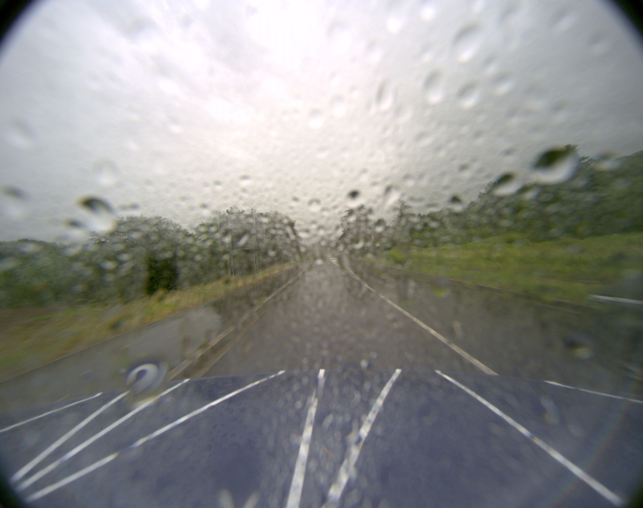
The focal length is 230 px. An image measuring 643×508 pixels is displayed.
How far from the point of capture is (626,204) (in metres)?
42.0

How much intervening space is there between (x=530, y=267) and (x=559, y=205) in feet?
142

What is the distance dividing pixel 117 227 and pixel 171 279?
804 cm

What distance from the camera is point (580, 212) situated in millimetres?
38151

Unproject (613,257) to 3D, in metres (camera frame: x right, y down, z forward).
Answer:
(12.04, 0.05, 9.35)

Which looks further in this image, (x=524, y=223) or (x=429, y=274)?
(x=524, y=223)

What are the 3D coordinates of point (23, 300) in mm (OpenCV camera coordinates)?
(-48654, 7129, 36666)

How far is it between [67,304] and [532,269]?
55.8 m

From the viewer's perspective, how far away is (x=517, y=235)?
4847 cm

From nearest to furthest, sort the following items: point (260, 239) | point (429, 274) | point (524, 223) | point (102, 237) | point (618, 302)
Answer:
point (618, 302)
point (429, 274)
point (260, 239)
point (102, 237)
point (524, 223)

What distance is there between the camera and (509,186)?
78.9m

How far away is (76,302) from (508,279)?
1997 inches

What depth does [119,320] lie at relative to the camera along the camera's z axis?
17.2 ft

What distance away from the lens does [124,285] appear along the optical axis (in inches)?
968

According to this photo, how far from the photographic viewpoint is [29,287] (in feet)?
112

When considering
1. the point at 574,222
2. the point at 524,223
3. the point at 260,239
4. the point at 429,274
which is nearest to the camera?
the point at 429,274

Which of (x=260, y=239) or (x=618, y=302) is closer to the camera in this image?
(x=618, y=302)

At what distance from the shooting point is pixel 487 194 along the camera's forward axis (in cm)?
7779

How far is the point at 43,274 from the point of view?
35.9 meters

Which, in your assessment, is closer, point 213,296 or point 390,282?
point 213,296

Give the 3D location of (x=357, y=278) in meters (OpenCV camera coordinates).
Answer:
(2.00, 1.27, 13.20)

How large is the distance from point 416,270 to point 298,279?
7789 millimetres

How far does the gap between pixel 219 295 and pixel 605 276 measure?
14.3 m
